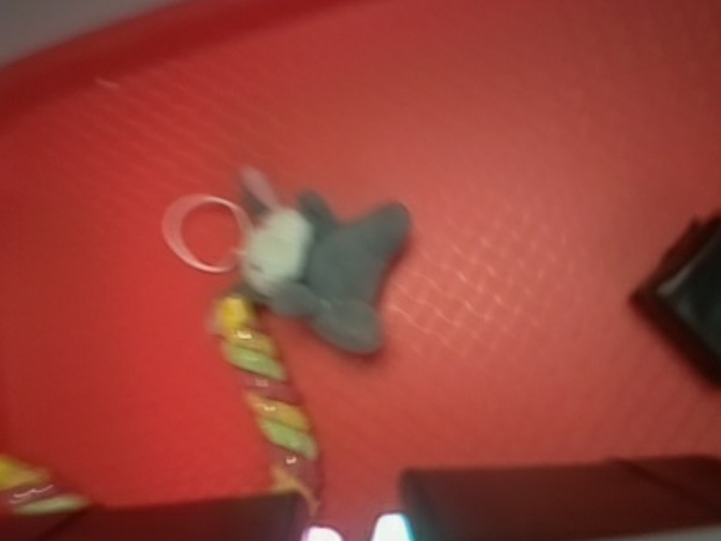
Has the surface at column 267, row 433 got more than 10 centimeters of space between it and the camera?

yep

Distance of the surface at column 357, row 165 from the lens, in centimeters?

about 25.6 centimeters

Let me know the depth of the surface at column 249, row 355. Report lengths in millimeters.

about 240 millimeters

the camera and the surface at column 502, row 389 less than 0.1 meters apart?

nope

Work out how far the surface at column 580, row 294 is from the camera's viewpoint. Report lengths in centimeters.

about 23.1 centimeters

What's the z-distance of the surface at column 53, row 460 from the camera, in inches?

about 9.9 inches

